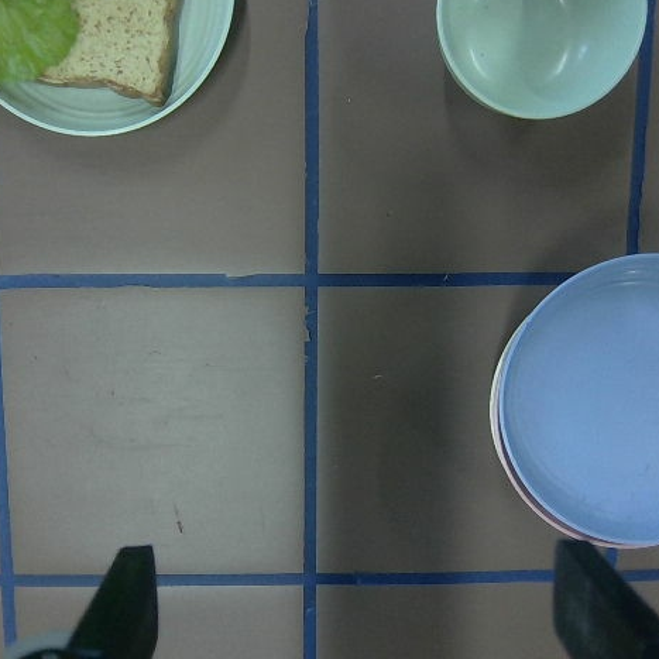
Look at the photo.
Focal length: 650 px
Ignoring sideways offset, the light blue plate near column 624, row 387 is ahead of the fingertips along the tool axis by 33.8 cm.
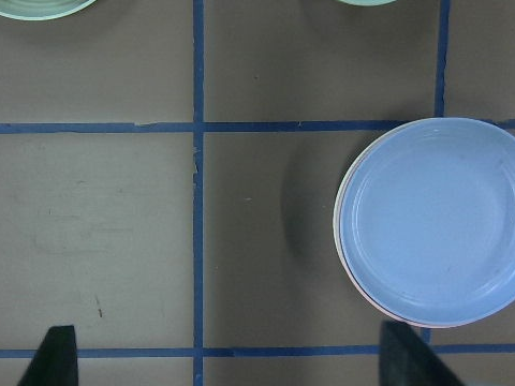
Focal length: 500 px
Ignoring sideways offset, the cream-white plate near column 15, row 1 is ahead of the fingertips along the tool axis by 33.5 cm.
